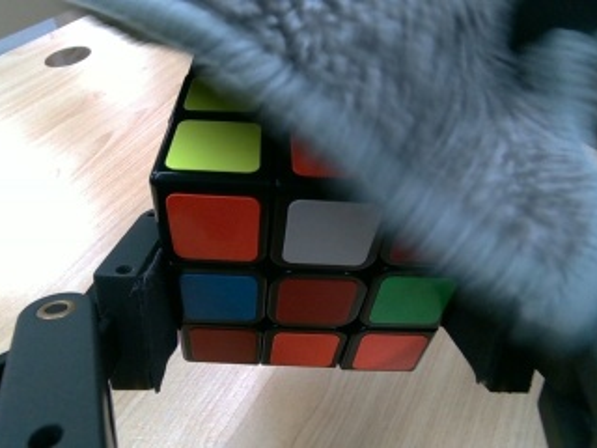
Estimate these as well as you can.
Give the depth of the surface at (340, 420) relative to the camera. Answer: Roughly 15.9 cm
What is the depth value of the puzzle cube seen at (291, 271)? Answer: Roughly 8.2 cm
Please verify whether the lens is less than 4 cm from the surface at (198, 120). Return a boolean. Answer: False
